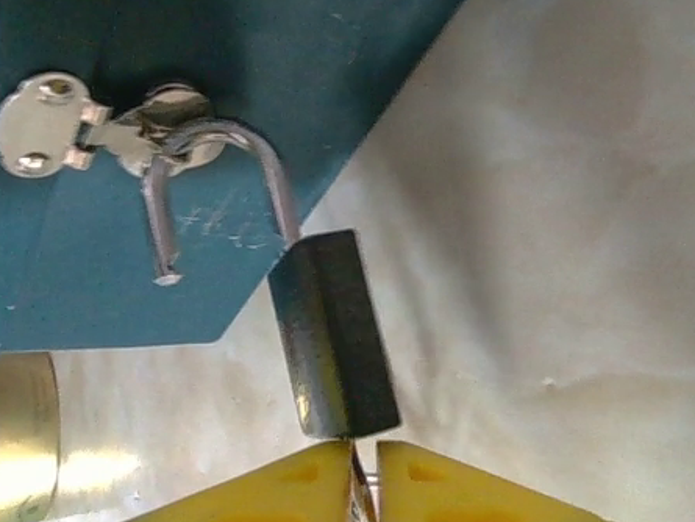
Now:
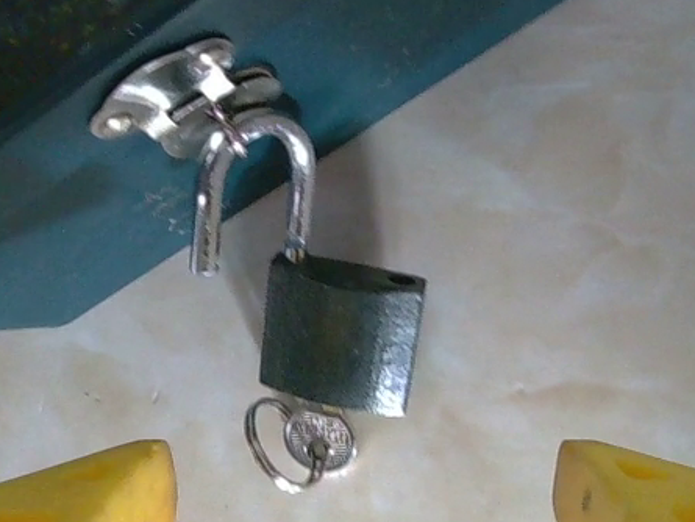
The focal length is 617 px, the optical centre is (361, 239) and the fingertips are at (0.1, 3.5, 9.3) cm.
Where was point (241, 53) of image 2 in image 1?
[103, 81]
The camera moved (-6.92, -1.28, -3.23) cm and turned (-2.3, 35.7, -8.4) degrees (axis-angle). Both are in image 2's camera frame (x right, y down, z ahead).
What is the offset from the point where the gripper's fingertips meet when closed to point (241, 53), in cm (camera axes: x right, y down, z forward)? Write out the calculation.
Same point in image 1: (103, 81)
Lens distortion: small
Without the rotation = (103, 81) rotated by (2.3, -35.7, 8.4) degrees = (-588, -180)
Disparity in x = -588 - 241 = -829 px
Pixels from centre = -588 - 361 = -949 px
Depth = (focal length × move right - pixels from centre × move ahead) / disparity = (617 × (-6.92) - (-949) × (-3.23)) / (-829) = (-4269.64 - 3065.27) / (-829) = -7334.91 / (-829) = 8.8 cm
Right of the camera = (x - centre x) × depth / focal length = (241 - 361) × 8.8 / 617 = -1.7 cm
Down from the camera = (y - centre y) × depth / focal length = (53 - 239) × 8.8 / 617 = -2.7 cm
Offset = (right, down, depth) - fingertips = (-1.7, -2.7, 8.8) - (0.1, 3.5, 9.3) = (-1.8, -6.2, -0.5) cm
Between the fingers? no
